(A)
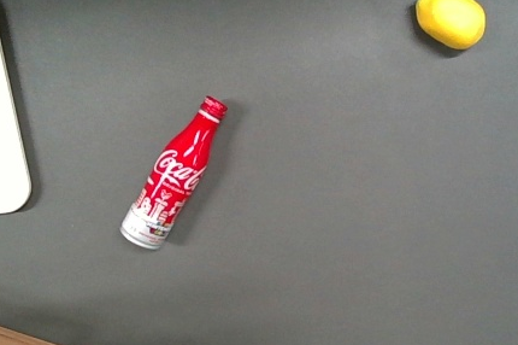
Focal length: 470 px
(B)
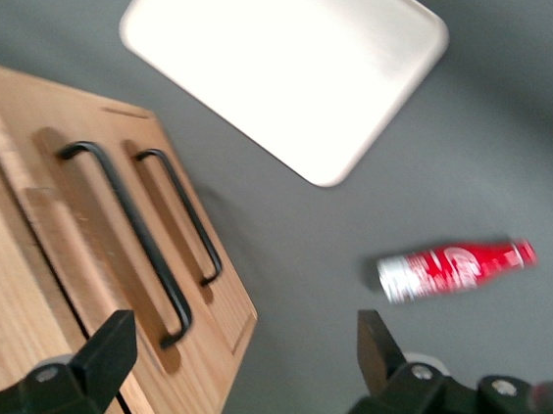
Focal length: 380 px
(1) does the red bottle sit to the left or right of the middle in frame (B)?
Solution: right
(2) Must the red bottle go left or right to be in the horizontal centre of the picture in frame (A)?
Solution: right
